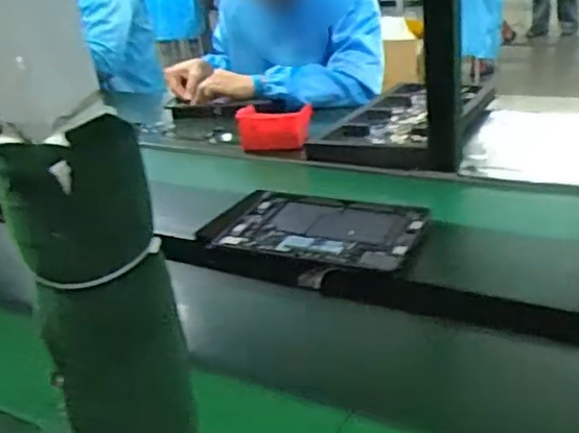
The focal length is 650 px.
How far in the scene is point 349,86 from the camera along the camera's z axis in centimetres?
131.6

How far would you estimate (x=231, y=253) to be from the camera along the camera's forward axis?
81.8cm

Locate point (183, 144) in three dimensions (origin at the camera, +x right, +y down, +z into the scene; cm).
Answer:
(-19.6, -13.4, 121.6)

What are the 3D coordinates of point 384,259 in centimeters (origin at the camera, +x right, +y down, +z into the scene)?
(11.1, 5.0, 76.4)

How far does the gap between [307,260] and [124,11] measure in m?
1.06

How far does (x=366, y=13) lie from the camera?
4.353 ft

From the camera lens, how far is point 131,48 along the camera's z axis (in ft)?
5.30

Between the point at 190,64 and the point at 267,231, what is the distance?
0.65 m

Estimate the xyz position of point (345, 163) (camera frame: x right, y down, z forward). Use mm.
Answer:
(93, -89, 1077)

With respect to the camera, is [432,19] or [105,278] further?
[432,19]

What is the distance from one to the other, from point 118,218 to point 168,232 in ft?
1.71

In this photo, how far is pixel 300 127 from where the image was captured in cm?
111.5

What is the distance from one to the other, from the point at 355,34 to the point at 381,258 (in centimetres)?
69.7

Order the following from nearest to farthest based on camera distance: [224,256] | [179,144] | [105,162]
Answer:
[105,162] → [224,256] → [179,144]

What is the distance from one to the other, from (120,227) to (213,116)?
1.02 m

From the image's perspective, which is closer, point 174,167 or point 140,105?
point 174,167

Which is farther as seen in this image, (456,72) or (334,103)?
(334,103)

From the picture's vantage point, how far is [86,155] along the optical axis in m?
0.34

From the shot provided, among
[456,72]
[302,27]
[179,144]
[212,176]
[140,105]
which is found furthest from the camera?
[140,105]

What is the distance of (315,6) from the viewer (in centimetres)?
134.6

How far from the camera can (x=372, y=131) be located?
1.12m

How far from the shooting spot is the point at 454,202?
0.91m

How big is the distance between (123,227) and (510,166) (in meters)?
1.54
